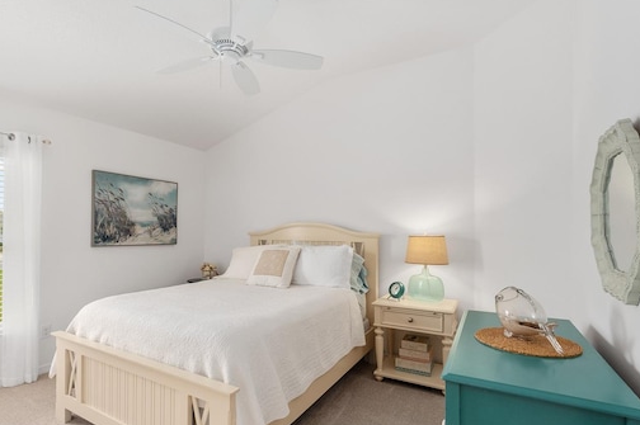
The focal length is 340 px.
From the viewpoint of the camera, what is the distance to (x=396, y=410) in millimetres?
2425

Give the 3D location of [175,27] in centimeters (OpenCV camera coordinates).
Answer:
(-83, -105, 196)

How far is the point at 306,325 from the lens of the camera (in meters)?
2.16

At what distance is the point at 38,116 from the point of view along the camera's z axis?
2.96m

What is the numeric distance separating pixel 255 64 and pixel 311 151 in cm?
107

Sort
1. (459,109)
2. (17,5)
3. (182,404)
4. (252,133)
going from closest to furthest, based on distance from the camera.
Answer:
1. (182,404)
2. (17,5)
3. (459,109)
4. (252,133)

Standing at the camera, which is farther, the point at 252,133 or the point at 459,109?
the point at 252,133

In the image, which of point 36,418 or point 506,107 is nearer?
point 36,418

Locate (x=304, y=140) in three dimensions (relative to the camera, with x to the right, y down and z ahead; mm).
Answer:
(-190, -801, 3882)

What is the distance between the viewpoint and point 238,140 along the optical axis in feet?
14.3

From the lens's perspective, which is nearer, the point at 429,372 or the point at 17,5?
the point at 17,5

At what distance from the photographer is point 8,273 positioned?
104 inches

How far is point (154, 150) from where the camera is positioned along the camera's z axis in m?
3.95

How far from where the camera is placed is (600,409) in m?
0.91

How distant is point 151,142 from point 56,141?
993 millimetres

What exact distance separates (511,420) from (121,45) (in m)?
3.10

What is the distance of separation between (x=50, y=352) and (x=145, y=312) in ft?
5.93

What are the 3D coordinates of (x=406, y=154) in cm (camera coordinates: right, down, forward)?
(82, -55, 335)

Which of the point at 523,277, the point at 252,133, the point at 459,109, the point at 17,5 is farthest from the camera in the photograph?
the point at 252,133

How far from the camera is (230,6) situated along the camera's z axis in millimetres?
2210

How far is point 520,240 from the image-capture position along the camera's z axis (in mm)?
2708

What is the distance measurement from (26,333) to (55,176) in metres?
1.38

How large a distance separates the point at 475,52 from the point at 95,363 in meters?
3.71
